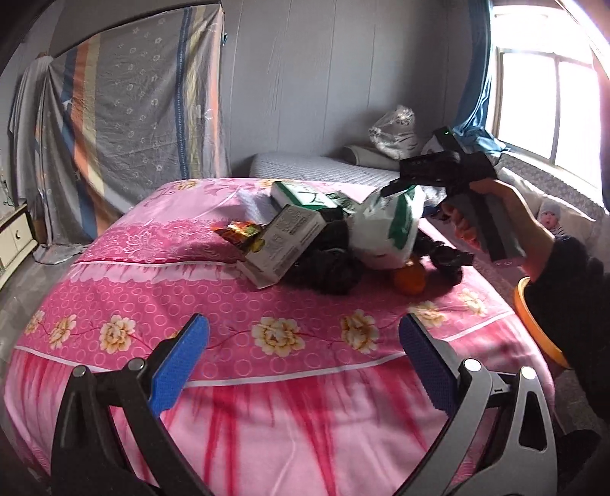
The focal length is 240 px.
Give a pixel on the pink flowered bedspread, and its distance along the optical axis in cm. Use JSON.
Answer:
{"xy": [289, 336], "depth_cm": 20.7}

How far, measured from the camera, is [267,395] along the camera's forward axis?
15.2 cm

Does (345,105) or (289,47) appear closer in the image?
(289,47)

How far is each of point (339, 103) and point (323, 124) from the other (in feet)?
0.843

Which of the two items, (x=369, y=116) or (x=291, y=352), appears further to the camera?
(x=369, y=116)

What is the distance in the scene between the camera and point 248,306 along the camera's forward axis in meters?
0.234

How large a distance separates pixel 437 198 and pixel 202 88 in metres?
1.565

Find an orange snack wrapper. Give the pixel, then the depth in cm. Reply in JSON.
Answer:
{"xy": [241, 232], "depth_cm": 29.9}

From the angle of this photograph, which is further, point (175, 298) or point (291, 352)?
point (175, 298)

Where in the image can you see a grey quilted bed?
[324,165]

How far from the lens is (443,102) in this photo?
188.6 centimetres

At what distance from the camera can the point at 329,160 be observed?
71.26 inches

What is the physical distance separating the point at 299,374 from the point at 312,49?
217.4 centimetres

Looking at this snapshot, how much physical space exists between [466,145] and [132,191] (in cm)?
250.4

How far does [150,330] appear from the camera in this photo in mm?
186

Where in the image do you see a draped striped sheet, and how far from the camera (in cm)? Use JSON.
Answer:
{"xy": [133, 114], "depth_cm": 98.2}

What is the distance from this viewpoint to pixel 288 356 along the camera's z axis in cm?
18.6

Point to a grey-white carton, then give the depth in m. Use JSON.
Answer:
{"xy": [284, 244], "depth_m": 0.268}

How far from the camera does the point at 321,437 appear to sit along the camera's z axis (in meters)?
0.124

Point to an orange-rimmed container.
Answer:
(534,324)

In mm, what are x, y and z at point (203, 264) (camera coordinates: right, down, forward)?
(-136, 22, 295)

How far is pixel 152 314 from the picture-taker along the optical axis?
203 mm

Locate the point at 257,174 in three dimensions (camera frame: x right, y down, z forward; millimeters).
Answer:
(-255, -396, 1198)
